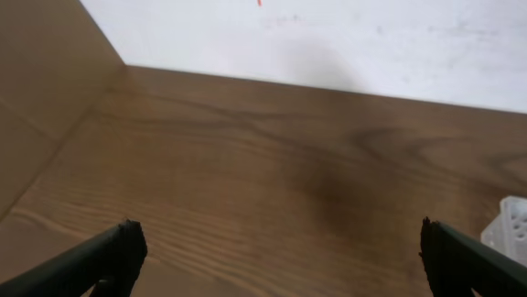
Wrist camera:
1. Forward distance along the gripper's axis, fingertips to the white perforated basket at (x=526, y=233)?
The white perforated basket at (x=526, y=233): 18.4 cm.
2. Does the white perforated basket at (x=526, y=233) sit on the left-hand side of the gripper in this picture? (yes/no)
No.
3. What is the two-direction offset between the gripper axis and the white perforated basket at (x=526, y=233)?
It's 28.5 cm to the right and 18.1 cm down in the gripper's frame.
